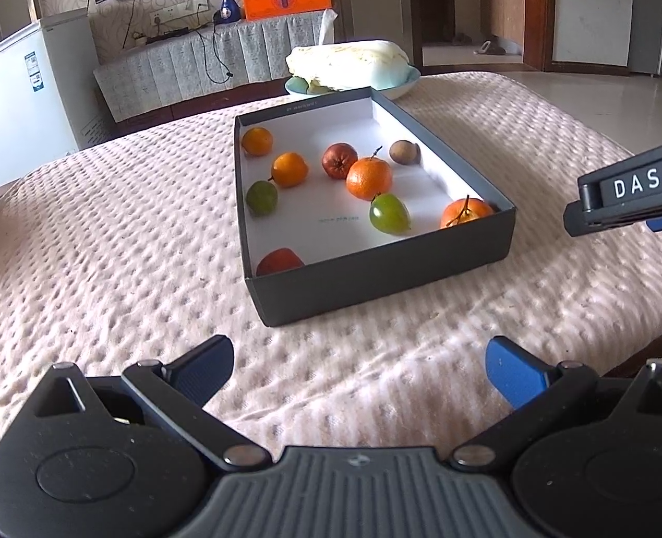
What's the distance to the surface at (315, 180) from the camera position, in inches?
around 14.2 in

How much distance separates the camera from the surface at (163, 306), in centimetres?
around 26.8 cm

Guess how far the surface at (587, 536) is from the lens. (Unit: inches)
around 1.4 in

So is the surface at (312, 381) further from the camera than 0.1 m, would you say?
yes

